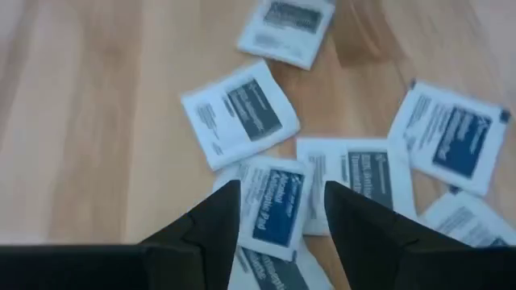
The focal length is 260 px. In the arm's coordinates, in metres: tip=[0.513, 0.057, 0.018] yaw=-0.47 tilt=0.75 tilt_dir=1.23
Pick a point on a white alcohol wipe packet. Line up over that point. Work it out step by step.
White alcohol wipe packet: at (240, 113)
Where the gripper would land: (286, 201)
Error right in the picture ≈ -0.024 m
Error up in the picture ≈ 0.050 m
Picture right, in the arm's axes = (cos(yaw), sin(yaw)) = (cos(-0.47), sin(-0.47)) = (0.892, -0.453)
Picture up, in the arm's axes = (-sin(yaw), cos(yaw)) = (0.453, 0.892)
Move = error right × picture right + error up × picture up = -0.024 × (0.892, -0.453) + 0.050 × (0.453, 0.892) = (0.001, 0.055) m
Target = tip + move = (0.513, 0.057) + (0.001, 0.055) = (0.514, 0.112) m
Distance to move = √(0.001² + 0.055²) = 0.055 m
Already lined up (within 0.02 m)? 0.055 ≥ 0.02, so no
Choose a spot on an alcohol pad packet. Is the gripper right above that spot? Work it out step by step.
Alcohol pad packet: at (275, 178)
Where the gripper would land: (286, 201)
Error right in the picture ≈ -0.005 m
Error up in the picture ≈ 0.012 m
Picture right, in the arm's axes = (cos(yaw), sin(yaw)) = (cos(-0.47), sin(-0.47)) = (0.892, -0.453)
Picture up, in the arm's axes = (-sin(yaw), cos(yaw)) = (0.453, 0.892)
Move = error right × picture right + error up × picture up = -0.005 × (0.892, -0.453) + 0.012 × (0.453, 0.892) = (0.001, 0.013) m
Target = tip + move = (0.513, 0.057) + (0.001, 0.013) = (0.514, 0.070) m
Distance to move = √(0.001² + 0.013²) = 0.013 m
Lined up (within 0.02 m)? 0.013 < 0.02, so yes
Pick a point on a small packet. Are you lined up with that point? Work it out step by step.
Small packet: at (450, 127)
Where the gripper would land: (286, 201)
Error right in the picture ≈ 0.088 m
Error up in the picture ≈ 0.037 m
Picture right, in the arm's axes = (cos(yaw), sin(yaw)) = (cos(-0.47), sin(-0.47)) = (0.892, -0.453)
Picture up, in the arm's axes = (-sin(yaw), cos(yaw)) = (0.453, 0.892)
Move = error right × picture right + error up × picture up = 0.088 × (0.892, -0.453) + 0.037 × (0.453, 0.892) = (0.095, -0.007) m
Target = tip + move = (0.513, 0.057) + (0.095, -0.007) = (0.608, 0.050) m
Distance to move = √(0.095² + (-0.007)²) = 0.095 m
Lined up (within 0.02 m)? 0.095 ≥ 0.02, so no
